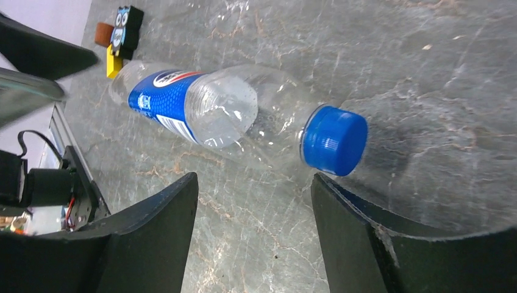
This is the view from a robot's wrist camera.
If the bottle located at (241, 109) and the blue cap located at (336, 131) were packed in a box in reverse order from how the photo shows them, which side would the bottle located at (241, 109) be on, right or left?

right

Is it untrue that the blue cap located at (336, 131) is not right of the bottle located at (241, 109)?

yes

